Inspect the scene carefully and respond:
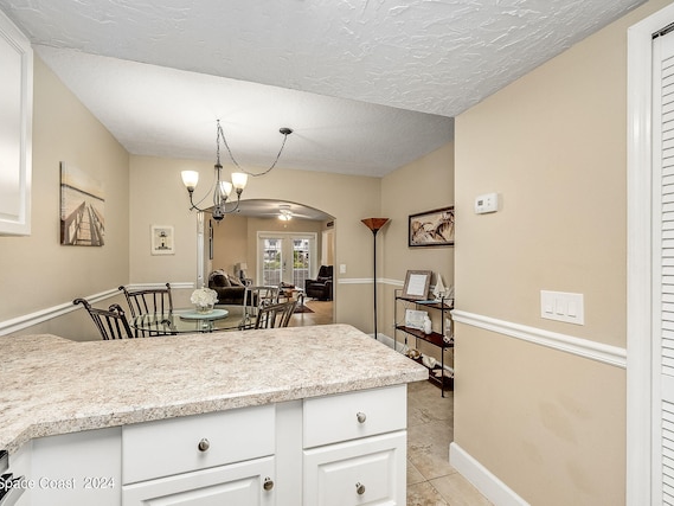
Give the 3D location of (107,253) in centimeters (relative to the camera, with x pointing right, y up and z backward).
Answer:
(-220, 0, -282)

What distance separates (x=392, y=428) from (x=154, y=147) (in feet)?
11.9

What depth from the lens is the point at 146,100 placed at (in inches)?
91.3

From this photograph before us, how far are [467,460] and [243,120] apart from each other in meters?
3.06

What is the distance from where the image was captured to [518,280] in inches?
63.7

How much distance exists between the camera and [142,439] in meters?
0.80

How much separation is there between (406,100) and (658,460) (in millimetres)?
1918

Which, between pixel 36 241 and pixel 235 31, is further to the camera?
pixel 36 241

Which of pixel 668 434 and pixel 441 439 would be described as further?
pixel 441 439

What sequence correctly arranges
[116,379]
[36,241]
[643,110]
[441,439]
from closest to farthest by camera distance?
[116,379] → [643,110] → [36,241] → [441,439]

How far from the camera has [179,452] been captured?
2.74ft

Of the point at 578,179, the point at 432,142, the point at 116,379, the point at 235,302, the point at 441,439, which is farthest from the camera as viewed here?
the point at 235,302

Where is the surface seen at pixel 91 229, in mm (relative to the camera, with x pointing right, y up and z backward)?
(-2011, 194, -2404)

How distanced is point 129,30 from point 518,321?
2.24 metres

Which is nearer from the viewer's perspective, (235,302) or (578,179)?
(578,179)

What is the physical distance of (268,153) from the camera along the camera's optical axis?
3.54 metres

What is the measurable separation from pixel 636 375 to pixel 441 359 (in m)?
2.18

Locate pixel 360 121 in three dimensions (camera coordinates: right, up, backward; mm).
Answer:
(209, 1200, -2767)

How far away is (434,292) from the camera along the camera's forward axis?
3.35 meters

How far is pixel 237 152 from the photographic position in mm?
3485

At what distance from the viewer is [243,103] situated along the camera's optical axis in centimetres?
240

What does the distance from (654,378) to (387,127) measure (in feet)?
8.21

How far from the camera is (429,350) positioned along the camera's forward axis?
3.57 metres
